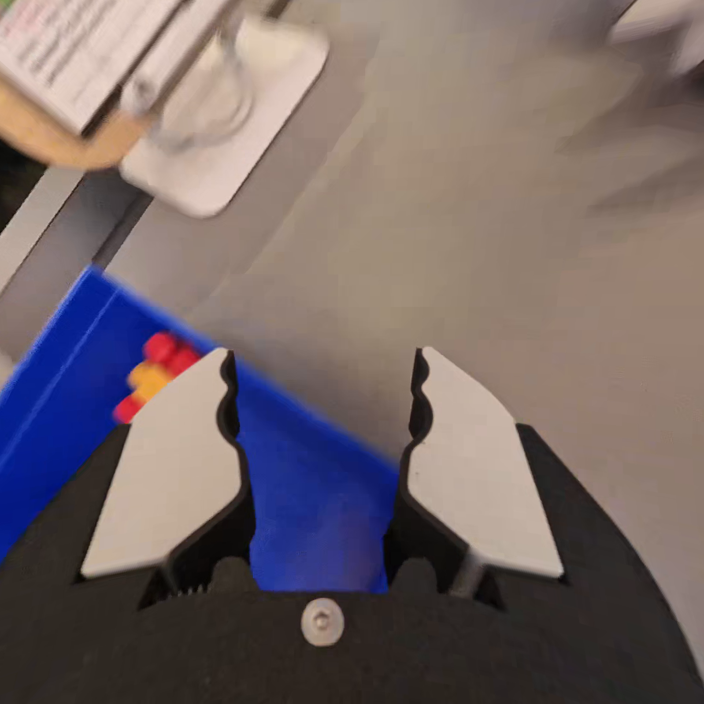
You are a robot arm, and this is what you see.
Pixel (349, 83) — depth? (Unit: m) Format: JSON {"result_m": 0.375}
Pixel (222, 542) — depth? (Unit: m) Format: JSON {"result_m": 0.065}
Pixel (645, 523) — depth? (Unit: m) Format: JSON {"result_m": 0.229}
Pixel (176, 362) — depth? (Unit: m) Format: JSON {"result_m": 0.279}
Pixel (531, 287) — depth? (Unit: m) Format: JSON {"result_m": 0.284}
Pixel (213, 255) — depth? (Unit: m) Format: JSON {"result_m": 0.352}
